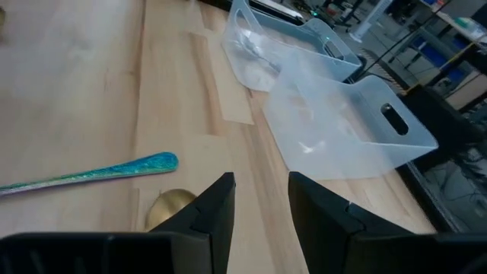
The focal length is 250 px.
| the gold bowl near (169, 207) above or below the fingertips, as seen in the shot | below |
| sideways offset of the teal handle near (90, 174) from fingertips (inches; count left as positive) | 4.8 |
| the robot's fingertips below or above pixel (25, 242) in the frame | above |
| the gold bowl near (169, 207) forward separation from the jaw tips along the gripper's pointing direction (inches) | 2.2 |
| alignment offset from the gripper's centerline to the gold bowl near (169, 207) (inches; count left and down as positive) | (2.5, 2.2) |
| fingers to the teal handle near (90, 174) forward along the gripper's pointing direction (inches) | 2.5 |
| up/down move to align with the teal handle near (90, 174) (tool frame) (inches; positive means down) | 1.3 |
